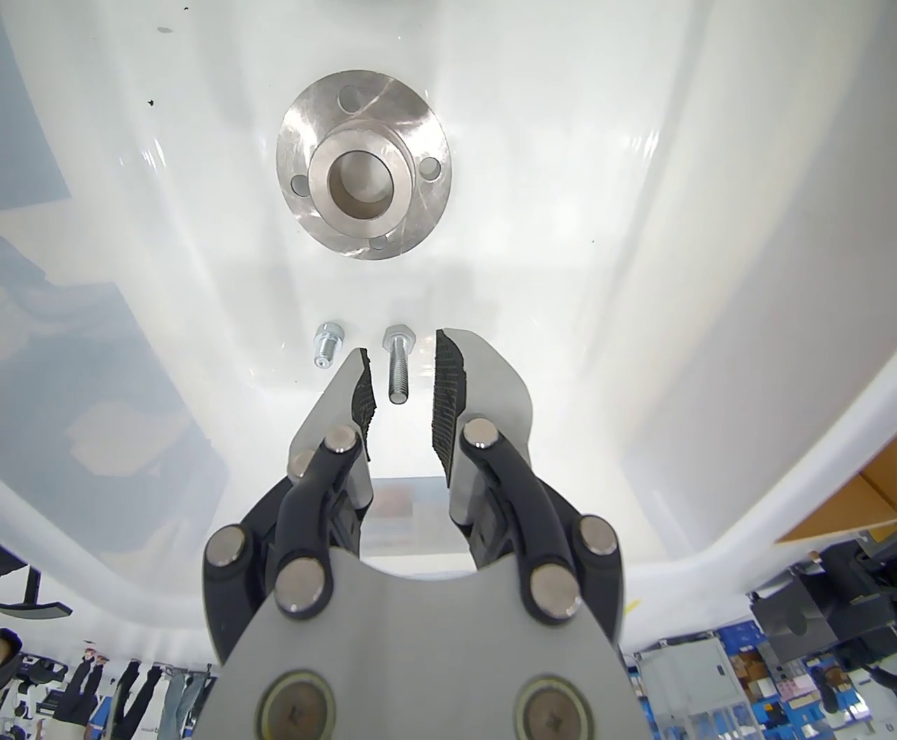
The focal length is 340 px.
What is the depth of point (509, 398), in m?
0.10
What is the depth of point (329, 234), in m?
0.12
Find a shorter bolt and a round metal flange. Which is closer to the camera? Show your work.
Shorter bolt: pixel (327, 341), depth ≈ 14.6 cm
Round metal flange: pixel (362, 184), depth ≈ 9.9 cm
Compare the depths: 9.9 < 14.6
Closer: round metal flange
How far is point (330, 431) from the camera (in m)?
0.09
